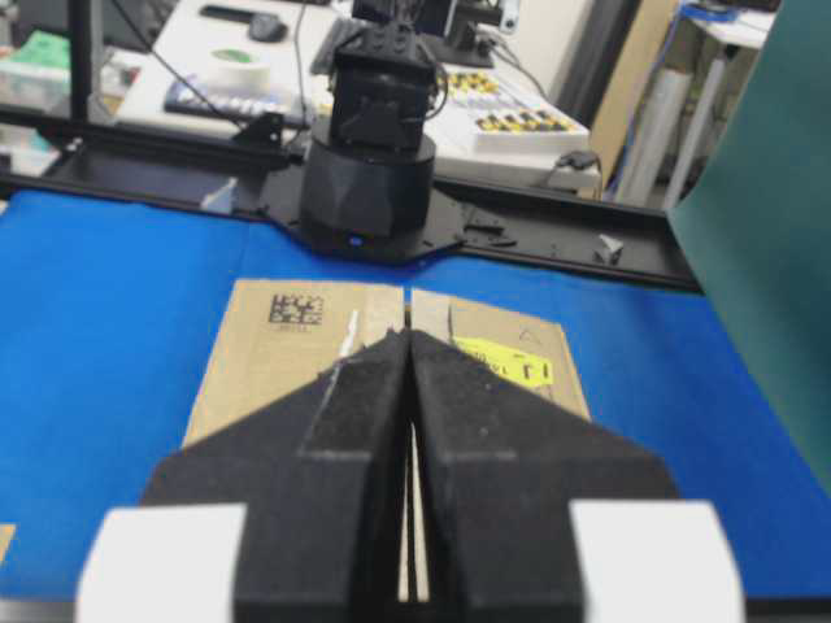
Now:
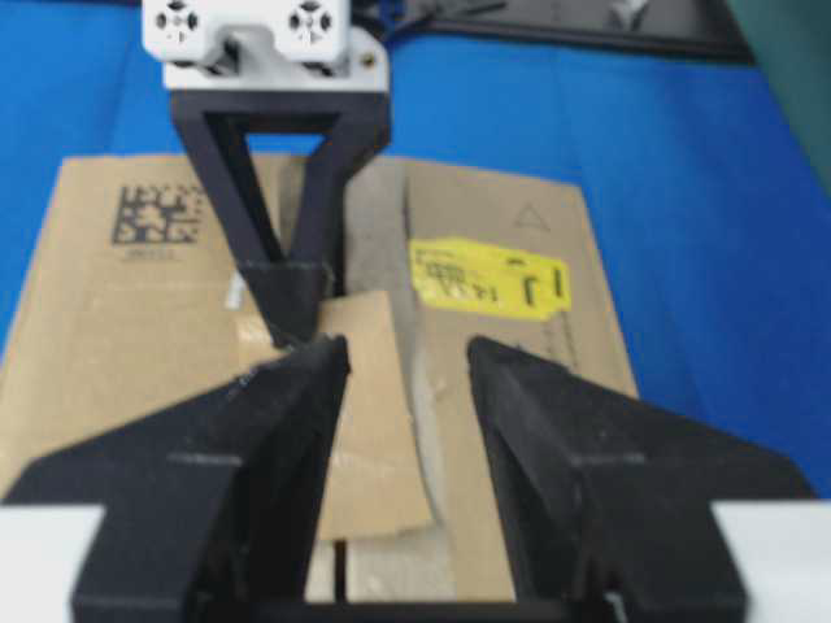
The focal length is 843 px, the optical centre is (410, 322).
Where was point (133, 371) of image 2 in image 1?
[284, 383]
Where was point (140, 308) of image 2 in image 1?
[287, 354]
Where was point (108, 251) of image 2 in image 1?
[266, 325]
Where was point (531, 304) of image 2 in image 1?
[528, 378]
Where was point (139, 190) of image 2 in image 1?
[284, 297]
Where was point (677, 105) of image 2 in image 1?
[643, 315]
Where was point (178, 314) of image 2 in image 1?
[310, 359]
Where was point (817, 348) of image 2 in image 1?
[743, 475]
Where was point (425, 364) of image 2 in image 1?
hidden
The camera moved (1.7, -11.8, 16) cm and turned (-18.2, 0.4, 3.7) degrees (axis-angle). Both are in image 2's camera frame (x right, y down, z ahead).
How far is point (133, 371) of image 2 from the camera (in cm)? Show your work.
In image 1: (284, 383)
Lens distortion: small
With the camera's turn undone = (284, 383) rotated by (18.2, -0.4, -3.7) degrees = (270, 120)
Parallax in y = 120 - 371 = -251 px
Pixels from centre = 120 - 322 = -202 px
Depth = (focal length * move down - pixels from centre * move ahead) / parallax = (843 * (-11.8) - (-202) * 16) / (-251) = (-9947.4 - (-3232)) / (-251) = -6715.4 / (-251) = 26.8 cm
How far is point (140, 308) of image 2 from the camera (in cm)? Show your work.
In image 1: (287, 354)
Lens distortion: small
With the camera's turn undone = (287, 354) rotated by (18.2, -0.4, -3.7) degrees = (270, 89)
Parallax in y = 89 - 308 = -219 px
Pixels from centre = 89 - 322 = -233 px
Depth = (focal length * move down - pixels from centre * move ahead) / parallax = (843 * (-11.8) - (-233) * 16) / (-219) = (-9947.4 - (-3728)) / (-219) = -6219.4 / (-219) = 28.4 cm
